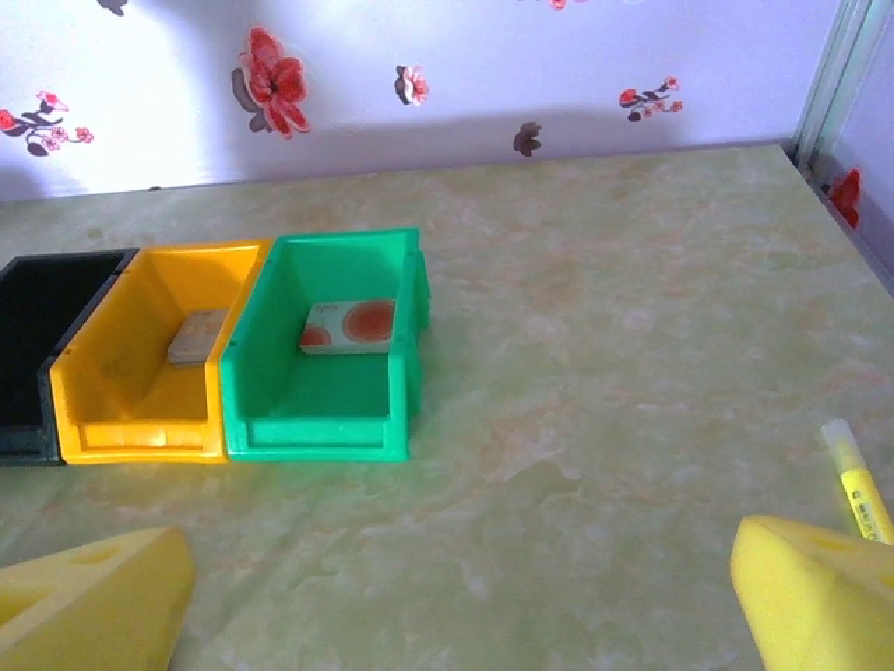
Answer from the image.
Input: In image coordinates, is the orange plastic bin @ (129,406) located right or left of the green plastic bin @ (296,406)?
[A] left
[B] right
Output: [A] left
Input: Is the width of the green plastic bin @ (296,406) too great for fingers that open to 20 cm?
[A] Yes
[B] No
Output: [B] No
